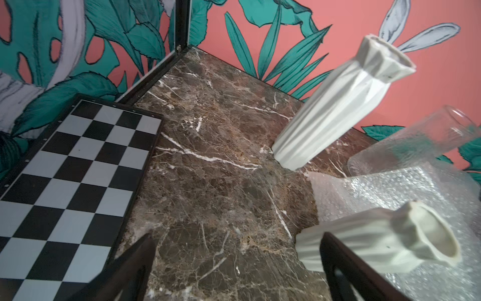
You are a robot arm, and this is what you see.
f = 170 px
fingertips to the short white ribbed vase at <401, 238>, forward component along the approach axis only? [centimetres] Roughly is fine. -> Roughly 4 centimetres
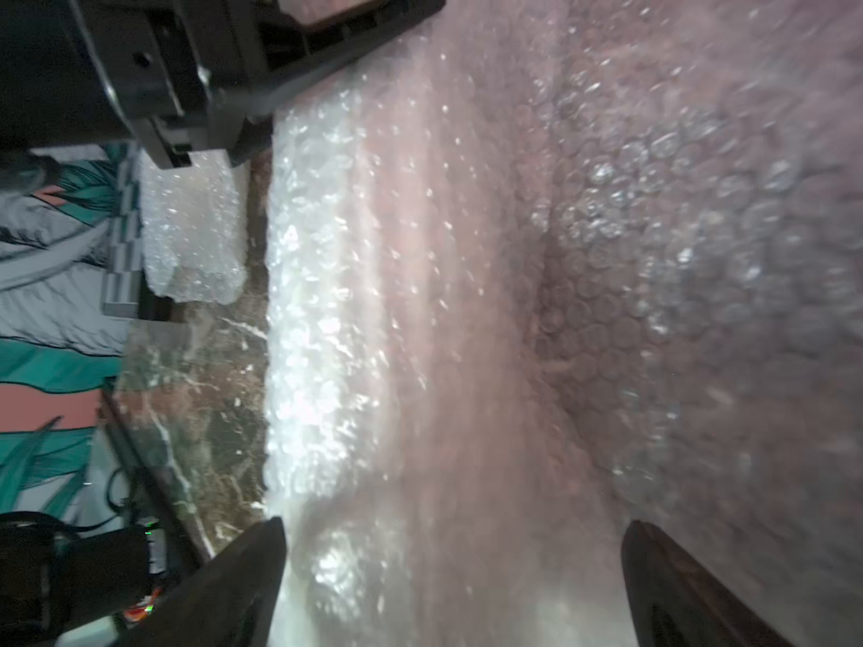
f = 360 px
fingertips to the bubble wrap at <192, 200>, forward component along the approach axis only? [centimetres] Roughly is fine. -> Roughly 21 centimetres
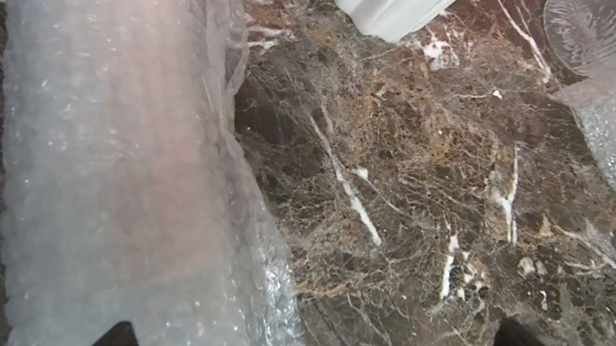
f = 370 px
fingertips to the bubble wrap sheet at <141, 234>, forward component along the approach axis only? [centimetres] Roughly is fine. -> Roughly 4 centimetres
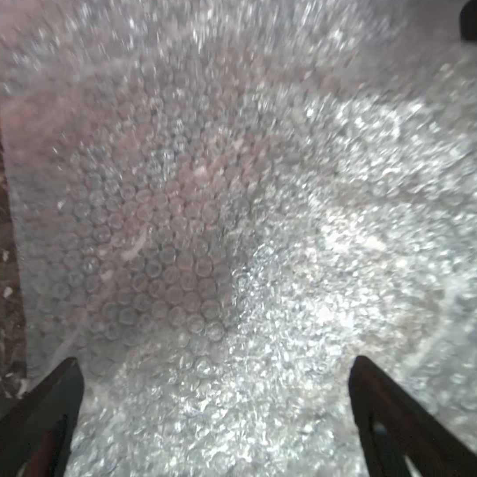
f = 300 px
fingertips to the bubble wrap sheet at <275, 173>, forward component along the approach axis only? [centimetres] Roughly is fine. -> Roughly 11 centimetres
